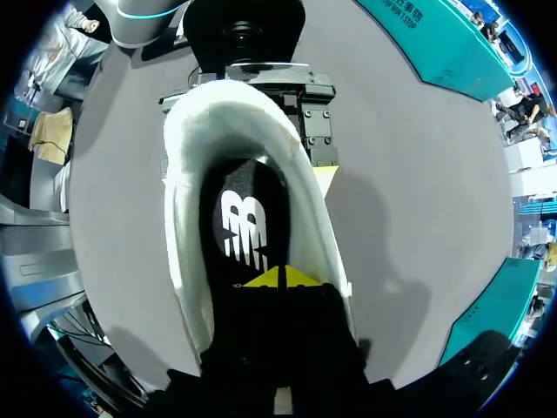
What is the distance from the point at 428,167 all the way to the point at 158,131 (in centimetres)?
31.6

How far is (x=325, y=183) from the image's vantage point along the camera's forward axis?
0.12 m

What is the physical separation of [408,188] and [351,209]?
0.08 m

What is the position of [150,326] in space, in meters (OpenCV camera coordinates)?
(-0.167, 0.158, 0.146)

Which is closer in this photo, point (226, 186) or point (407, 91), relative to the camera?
point (226, 186)

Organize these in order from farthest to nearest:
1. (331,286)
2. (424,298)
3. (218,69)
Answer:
(424,298), (218,69), (331,286)

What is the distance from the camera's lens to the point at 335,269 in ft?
0.27

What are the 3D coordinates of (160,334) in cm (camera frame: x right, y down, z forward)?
(-15.2, 16.7, 14.6)

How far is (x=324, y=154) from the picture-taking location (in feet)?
0.39

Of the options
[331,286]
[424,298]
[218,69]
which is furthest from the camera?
[424,298]

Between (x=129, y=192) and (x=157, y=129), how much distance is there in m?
0.08

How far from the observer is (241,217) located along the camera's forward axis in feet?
0.39

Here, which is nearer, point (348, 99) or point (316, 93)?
point (316, 93)

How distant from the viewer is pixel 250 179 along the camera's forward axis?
11.8cm

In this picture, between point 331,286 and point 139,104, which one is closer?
point 331,286

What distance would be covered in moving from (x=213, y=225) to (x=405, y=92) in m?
0.27

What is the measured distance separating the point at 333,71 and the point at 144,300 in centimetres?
35.1

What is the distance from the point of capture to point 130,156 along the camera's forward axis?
0.521ft

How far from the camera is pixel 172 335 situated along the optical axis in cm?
14.7

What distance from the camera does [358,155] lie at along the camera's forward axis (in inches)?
6.55

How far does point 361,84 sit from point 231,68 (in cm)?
15.6

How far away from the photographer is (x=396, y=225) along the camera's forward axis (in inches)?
6.42

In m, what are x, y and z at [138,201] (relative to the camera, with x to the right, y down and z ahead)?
(-0.156, 0.001, 0.156)
